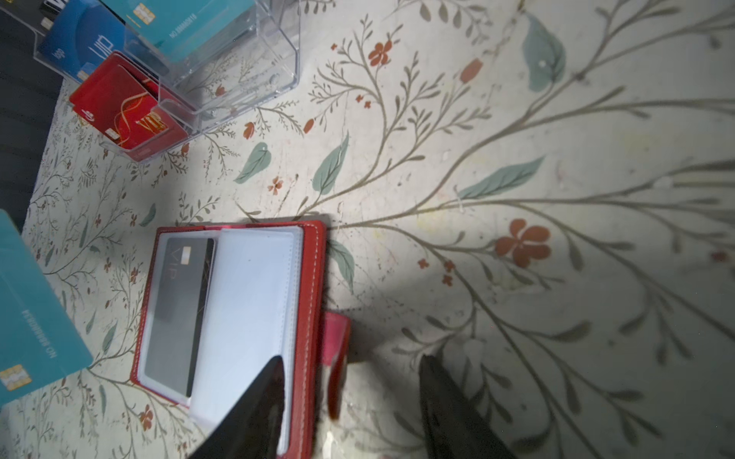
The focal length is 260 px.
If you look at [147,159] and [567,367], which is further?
[147,159]

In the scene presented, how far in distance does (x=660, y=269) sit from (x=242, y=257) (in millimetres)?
163

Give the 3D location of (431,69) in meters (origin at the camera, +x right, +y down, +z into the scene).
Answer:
(0.035, -0.065, 0.116)

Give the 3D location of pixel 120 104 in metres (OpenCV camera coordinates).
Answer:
(-0.177, -0.085, 0.196)

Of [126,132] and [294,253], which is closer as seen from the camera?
[294,253]

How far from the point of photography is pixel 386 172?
11.9cm

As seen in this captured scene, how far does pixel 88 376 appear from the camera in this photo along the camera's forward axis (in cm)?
23.2

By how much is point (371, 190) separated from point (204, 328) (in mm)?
120

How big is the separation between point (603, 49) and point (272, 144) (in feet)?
0.502

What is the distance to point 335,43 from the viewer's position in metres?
0.147

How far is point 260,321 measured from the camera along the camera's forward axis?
0.421ft

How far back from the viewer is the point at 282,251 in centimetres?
12.9

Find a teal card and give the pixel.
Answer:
(35, 318)

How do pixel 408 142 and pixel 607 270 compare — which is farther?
pixel 408 142

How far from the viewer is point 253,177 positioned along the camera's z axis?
164 mm

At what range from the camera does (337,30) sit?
0.486 ft

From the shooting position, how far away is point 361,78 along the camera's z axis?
13.4 centimetres

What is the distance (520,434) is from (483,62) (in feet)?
0.413
